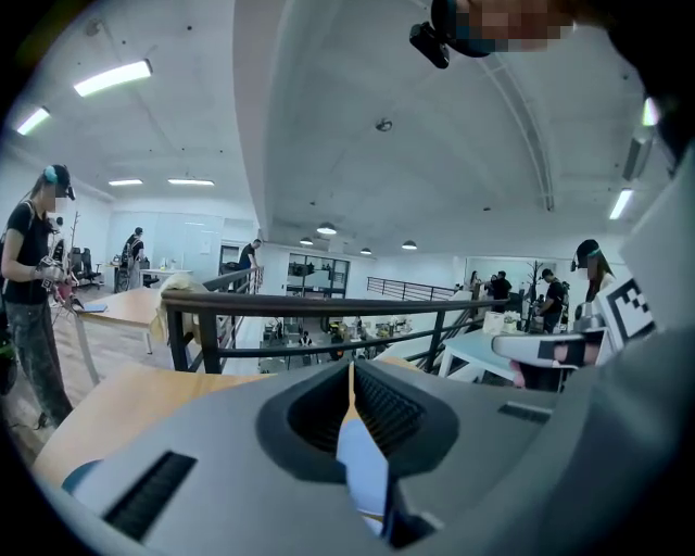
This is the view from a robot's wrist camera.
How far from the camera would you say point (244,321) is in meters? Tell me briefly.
Looks like 2.43 m.
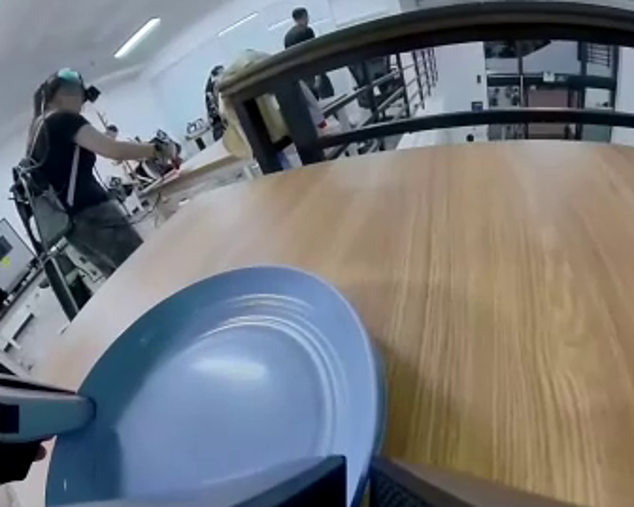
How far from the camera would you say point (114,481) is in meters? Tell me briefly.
Looks like 0.14 m.
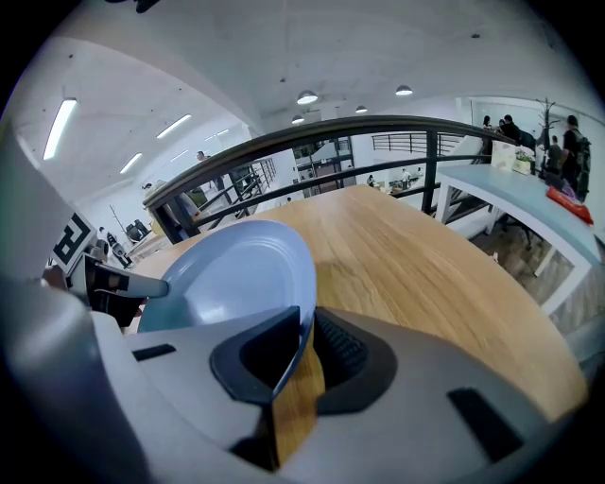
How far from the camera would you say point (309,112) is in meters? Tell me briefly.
Looks like 4.56 m.
